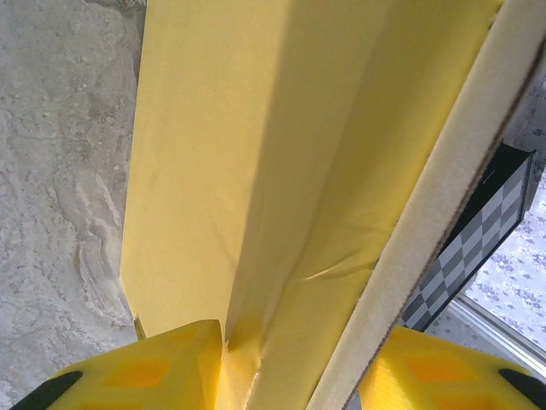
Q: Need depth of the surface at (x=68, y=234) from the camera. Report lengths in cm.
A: Roughly 17.0 centimetres.
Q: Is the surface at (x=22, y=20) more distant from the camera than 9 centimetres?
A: yes
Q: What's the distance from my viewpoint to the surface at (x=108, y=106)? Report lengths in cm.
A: About 15.2 centimetres from the camera.
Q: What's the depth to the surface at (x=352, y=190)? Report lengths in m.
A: 0.063 metres, roughly.
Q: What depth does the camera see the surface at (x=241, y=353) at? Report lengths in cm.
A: Maybe 8.7 centimetres.
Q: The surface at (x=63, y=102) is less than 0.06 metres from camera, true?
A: no
